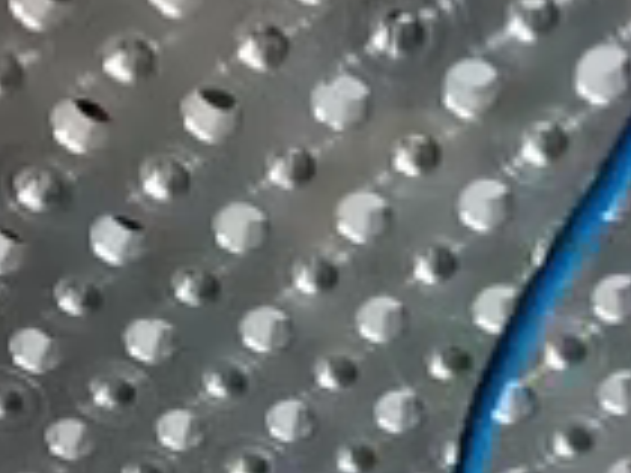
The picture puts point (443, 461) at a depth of 0.246 m.
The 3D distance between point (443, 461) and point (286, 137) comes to 0.070 m.
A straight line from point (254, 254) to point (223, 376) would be 0.027 m long.
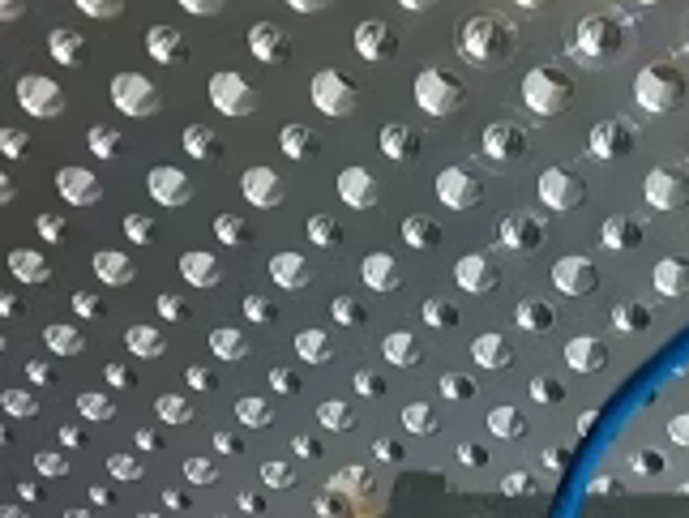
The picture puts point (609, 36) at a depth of 0.221 m.
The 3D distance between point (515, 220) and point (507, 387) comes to 0.042 m.
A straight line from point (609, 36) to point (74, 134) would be 0.109 m long.
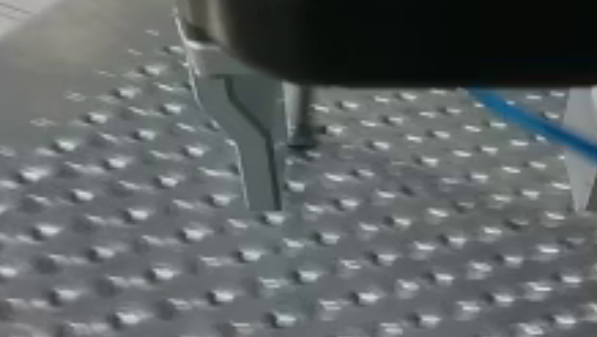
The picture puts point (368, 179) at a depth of 0.309 m.
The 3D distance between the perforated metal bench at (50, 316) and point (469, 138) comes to 0.176 m.
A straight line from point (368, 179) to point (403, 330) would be 0.073 m long.
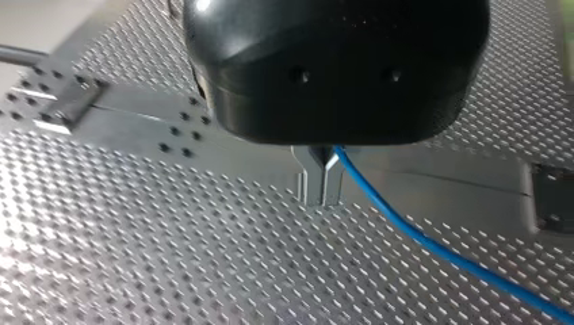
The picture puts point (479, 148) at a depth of 0.531 m.
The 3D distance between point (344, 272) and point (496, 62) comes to 0.439 m.
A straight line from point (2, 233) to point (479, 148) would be 0.565 m long.
